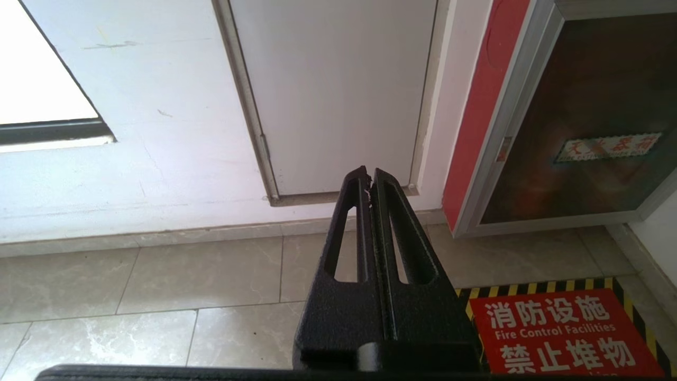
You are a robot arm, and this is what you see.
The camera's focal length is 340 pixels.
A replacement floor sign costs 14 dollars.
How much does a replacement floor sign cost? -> A replacement floor sign costs 14 dollars.
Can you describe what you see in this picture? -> I see my black gripper in front of a white wall with a pale panel, a red cabinet with a framed door on the right, and a tiled floor with a red fire-safety sign on it.
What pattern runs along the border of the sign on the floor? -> The border has diagonal black and yellow stripes.
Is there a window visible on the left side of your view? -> Yes, at the upper left.
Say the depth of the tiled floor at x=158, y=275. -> 1.38 m.
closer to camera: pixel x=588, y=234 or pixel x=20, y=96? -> Pixel x=20, y=96.
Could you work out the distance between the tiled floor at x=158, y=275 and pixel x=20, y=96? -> 0.75 m.
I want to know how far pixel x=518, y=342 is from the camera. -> 1.13 m.
